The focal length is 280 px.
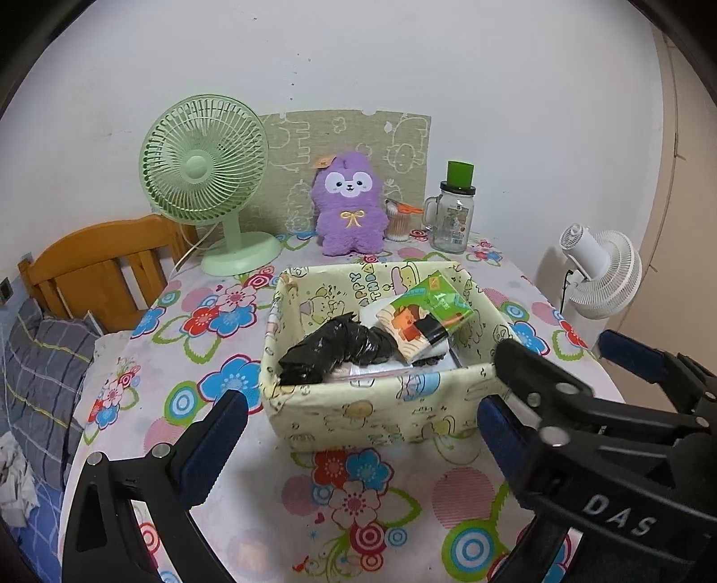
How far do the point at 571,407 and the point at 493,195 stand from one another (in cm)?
70.4

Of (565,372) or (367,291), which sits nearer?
(565,372)

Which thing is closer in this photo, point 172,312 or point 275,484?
point 275,484

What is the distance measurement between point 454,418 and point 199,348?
31.0cm

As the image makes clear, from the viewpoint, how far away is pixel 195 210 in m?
0.350

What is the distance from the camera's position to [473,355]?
10.02 inches

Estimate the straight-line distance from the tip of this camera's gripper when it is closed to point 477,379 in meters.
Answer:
0.092

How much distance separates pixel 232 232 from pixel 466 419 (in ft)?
1.627

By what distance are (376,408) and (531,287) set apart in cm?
42.9

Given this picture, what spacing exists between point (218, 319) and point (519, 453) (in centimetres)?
39.1

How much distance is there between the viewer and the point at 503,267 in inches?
19.81

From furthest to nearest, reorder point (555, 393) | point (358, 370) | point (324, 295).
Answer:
point (324, 295), point (358, 370), point (555, 393)

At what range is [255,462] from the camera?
20.6 cm

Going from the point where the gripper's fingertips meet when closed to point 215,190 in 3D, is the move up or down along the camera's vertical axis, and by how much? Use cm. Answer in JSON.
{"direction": "up", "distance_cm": 21.8}

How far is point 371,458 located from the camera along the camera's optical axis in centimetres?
21.6

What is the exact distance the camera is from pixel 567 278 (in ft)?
2.004

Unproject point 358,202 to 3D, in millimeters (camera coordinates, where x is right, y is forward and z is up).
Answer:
(-6, 485, 205)

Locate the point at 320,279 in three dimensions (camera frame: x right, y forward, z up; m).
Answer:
(-0.042, 0.278, 0.035)

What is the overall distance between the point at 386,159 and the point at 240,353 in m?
0.498

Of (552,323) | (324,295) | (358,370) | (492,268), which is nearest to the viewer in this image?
(358,370)

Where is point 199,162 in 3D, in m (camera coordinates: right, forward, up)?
(-0.228, 0.297, 0.212)

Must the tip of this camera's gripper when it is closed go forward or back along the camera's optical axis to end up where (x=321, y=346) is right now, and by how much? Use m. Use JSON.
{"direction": "forward", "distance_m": 0.058}

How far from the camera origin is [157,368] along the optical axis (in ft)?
0.920

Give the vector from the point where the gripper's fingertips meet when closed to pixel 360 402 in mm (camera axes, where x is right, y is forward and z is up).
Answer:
(0, 34, -21)

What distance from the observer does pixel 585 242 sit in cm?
52.4

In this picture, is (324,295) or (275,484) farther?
(324,295)

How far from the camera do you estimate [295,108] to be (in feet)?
1.468
